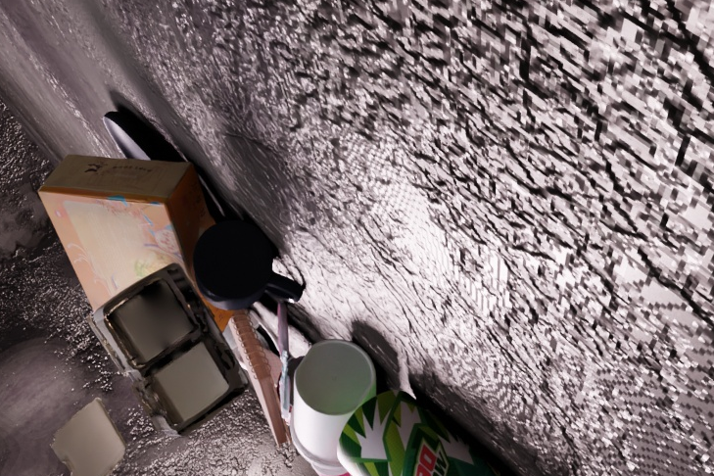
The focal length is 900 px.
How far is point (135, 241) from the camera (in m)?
0.88
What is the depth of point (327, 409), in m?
0.84
